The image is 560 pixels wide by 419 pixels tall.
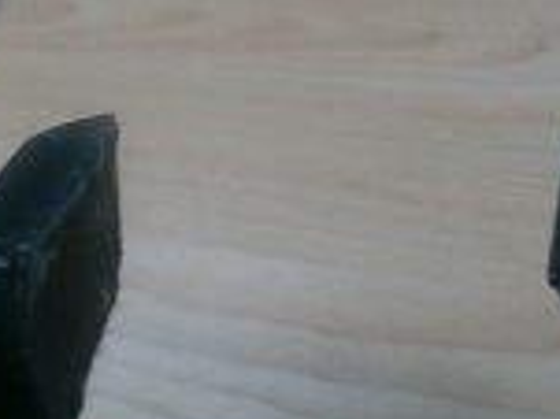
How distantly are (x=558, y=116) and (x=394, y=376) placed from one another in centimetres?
9.6

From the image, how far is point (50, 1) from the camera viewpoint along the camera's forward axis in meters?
0.298

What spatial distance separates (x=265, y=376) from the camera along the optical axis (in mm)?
195

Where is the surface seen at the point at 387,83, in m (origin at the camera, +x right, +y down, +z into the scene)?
(0.034, -0.040, 0.251)

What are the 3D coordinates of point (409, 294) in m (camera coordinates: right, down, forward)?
(0.032, 0.021, 0.205)

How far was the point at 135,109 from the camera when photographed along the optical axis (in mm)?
256

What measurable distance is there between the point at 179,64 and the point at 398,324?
4.71 inches

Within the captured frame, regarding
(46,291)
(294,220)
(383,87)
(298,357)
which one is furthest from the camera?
(383,87)

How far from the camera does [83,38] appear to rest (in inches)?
11.09

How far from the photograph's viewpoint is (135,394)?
195 mm

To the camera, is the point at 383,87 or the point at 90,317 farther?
the point at 383,87

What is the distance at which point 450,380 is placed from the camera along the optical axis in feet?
0.622

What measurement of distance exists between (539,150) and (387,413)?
90mm

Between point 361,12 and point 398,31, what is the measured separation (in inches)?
0.63

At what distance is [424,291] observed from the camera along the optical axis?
0.205 metres

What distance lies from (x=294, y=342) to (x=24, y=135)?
0.116 meters

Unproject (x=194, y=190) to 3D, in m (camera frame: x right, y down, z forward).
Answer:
(-0.025, -0.006, 0.232)

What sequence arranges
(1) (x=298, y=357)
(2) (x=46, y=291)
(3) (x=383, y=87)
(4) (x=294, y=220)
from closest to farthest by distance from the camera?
(2) (x=46, y=291)
(1) (x=298, y=357)
(4) (x=294, y=220)
(3) (x=383, y=87)

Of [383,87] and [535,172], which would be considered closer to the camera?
[535,172]

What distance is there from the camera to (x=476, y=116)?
0.239 meters

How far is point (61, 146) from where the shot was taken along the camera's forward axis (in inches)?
3.58

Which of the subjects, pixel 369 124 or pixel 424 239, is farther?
pixel 369 124

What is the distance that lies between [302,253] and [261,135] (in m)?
0.046
